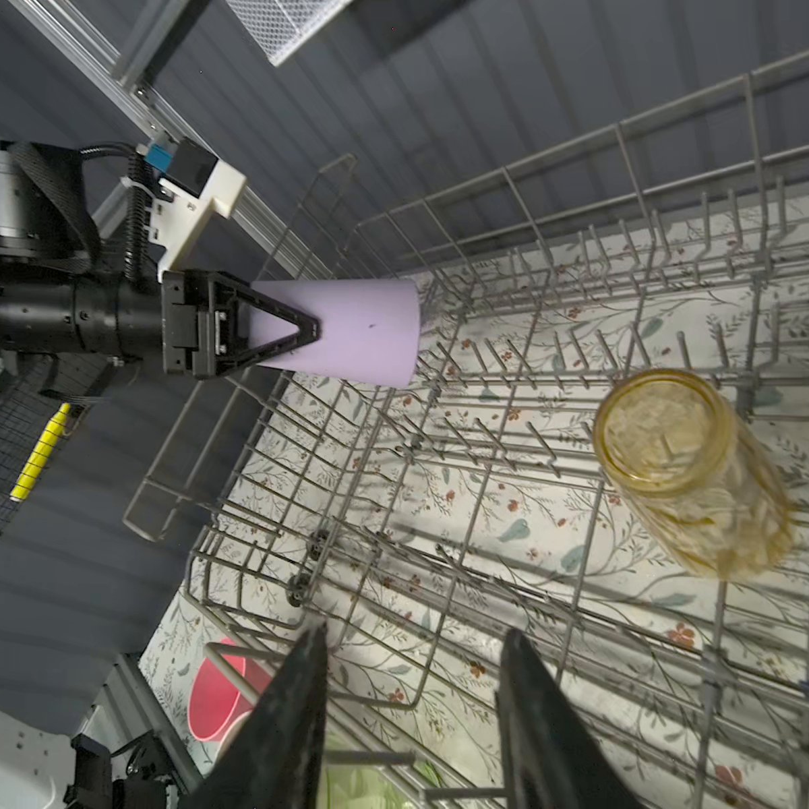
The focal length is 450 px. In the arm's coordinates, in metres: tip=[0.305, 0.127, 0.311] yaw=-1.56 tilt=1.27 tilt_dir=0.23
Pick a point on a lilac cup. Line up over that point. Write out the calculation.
Lilac cup: at (356, 328)
Where the gripper would land: (692, 775)
Gap right in the image ≈ -0.110 m
Gap up in the image ≈ 0.244 m
Image right, in the arm's axes = (cos(yaw), sin(yaw)) = (cos(-1.56), sin(-1.56)) = (0.011, -1.000)
Image up, in the arm's axes = (-sin(yaw), cos(yaw)) = (1.000, 0.011)
Move = gap right × image right + gap up × image up = -0.110 × (0.011, -1.000) + 0.244 × (1.000, 0.011) = (0.243, 0.113) m
Goal = tip + move = (0.305, 0.127) + (0.243, 0.113) = (0.548, 0.240) m
Distance to move = √(0.243² + 0.113²) = 0.268 m
Lined up before moving (within 0.02 m)? 0.268 ≥ 0.02, so no
